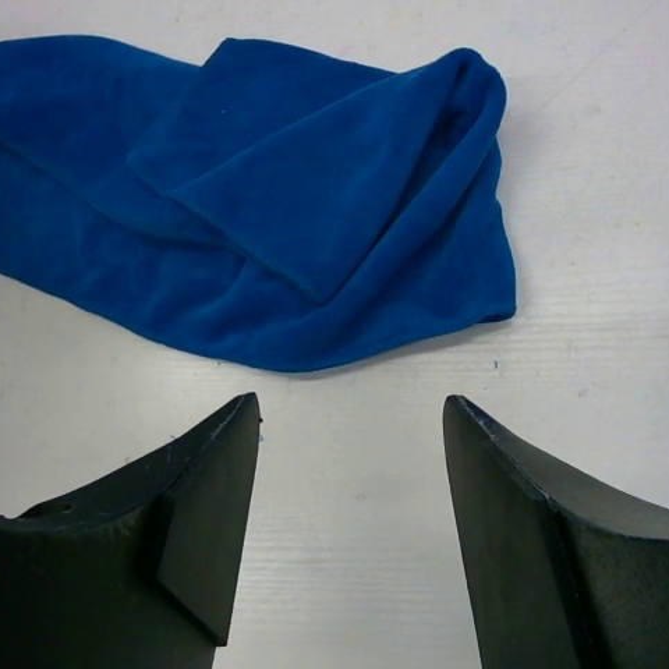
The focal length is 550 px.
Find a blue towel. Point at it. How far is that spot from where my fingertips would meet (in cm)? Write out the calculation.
Where the fingertips would meet: at (350, 409), depth ≈ 14.9 cm
Blue towel: at (280, 208), depth ≈ 26.9 cm
Forward = object depth − fingertip depth = 26.9 − 14.9 = 12.0 cm
Right of the fingertips ≈ -3.5 cm
Down from the fingertips ≈ -8.4 cm
Straight-line distance = √(forward² + right² + down²) = √(12.0² + (-3.5)² + (-8.4)²) = 15.1 cm
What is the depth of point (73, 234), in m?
0.34
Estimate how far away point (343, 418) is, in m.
0.29
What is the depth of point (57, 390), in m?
0.32
